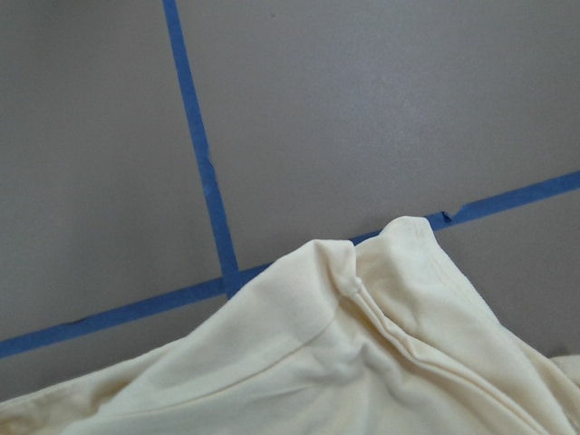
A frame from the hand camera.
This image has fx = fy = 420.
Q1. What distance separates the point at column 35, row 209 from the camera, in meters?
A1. 0.276 meters

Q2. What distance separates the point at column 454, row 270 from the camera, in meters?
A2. 0.212 meters

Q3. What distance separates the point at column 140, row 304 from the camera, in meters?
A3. 0.243 meters

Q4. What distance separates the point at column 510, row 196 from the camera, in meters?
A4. 0.236 meters

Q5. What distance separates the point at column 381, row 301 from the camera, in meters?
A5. 0.205 meters

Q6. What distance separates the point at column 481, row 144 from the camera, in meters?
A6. 0.250 meters

